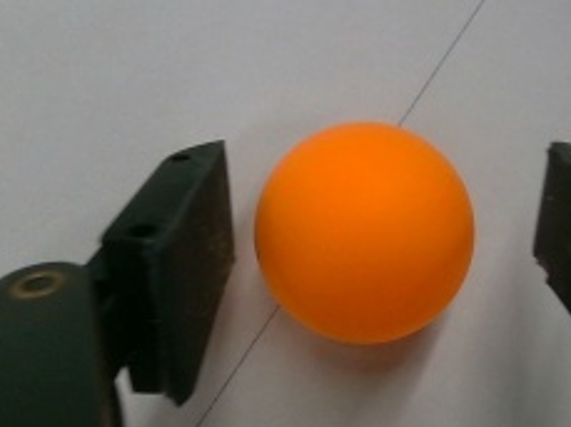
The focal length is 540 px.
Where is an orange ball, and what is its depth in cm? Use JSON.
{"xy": [365, 213], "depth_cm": 8.3}
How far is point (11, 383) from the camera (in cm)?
5.2
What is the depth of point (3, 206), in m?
0.109
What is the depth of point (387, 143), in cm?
9.0
